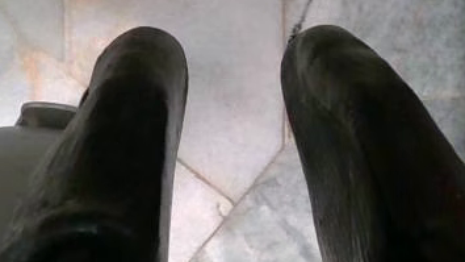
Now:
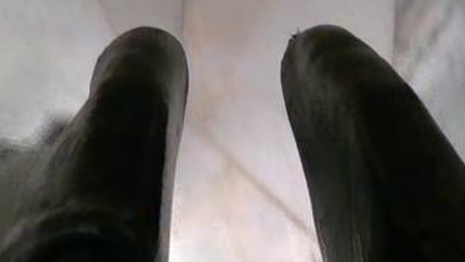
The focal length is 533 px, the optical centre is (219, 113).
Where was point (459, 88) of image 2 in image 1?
[354, 28]
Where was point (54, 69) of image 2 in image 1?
out of view
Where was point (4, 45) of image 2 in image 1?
out of view
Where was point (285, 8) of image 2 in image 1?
out of view
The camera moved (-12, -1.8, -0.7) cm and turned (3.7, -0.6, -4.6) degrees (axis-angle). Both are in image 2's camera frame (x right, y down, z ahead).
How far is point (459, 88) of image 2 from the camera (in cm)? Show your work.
In image 1: (354, 28)
Lens distortion: small
With the camera's turn undone = (354, 28) rotated by (-3.7, 0.6, 4.6) degrees = (364, 74)
Parallax in x = 364 - 459 = -95 px
Pixels from centre = 364 - 219 = 145 px
Depth = (focal length * move right - pixels from centre * move ahead) / parallax = (533 * (-12) - 145 * (-0.7)) / (-95) = (-6396 - (-101.5)) / (-95) = -6294.5 / (-95) = 66.3 cm
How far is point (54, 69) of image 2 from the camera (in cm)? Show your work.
In image 1: out of view, so can't triangulate
Depth: about 61.7 cm
